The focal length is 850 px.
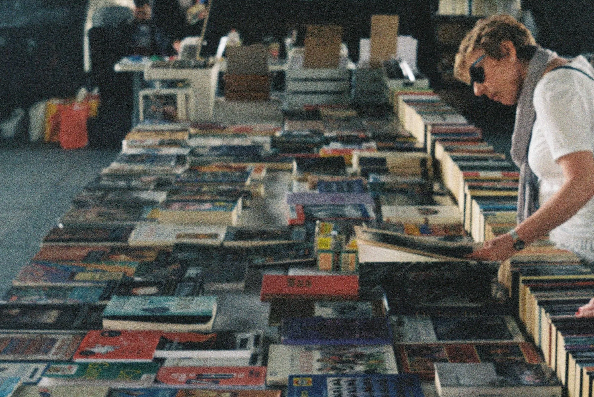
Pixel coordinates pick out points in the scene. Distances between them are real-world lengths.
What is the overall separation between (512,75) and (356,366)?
39.9 inches

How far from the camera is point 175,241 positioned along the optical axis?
8.94 feet

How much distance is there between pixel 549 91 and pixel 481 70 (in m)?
0.24

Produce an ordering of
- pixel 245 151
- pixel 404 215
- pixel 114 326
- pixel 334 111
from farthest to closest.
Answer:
pixel 334 111
pixel 245 151
pixel 404 215
pixel 114 326

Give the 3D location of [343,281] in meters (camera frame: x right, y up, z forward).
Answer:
(0.13, -0.23, 2.36)

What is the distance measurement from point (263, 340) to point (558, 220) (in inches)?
32.5

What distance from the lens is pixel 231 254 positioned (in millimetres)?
2646

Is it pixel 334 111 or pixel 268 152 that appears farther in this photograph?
pixel 334 111

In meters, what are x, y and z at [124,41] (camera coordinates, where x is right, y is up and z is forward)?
(-1.70, 1.55, 8.30)

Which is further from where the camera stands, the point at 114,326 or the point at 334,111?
the point at 334,111

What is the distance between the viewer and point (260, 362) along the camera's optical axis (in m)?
1.97

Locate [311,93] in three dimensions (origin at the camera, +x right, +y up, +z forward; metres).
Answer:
(0.08, 0.60, 4.82)

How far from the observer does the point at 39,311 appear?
225cm

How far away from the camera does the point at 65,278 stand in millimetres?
2486

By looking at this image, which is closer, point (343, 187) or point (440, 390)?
point (440, 390)

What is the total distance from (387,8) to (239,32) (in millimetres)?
1313

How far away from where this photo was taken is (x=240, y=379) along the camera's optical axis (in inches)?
74.1

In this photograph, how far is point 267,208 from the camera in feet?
10.3

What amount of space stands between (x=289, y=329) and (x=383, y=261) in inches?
15.3

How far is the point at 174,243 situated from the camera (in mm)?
2715

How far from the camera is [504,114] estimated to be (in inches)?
356

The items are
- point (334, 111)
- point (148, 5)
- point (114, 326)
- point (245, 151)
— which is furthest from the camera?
point (148, 5)

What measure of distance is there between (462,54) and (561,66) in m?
0.28
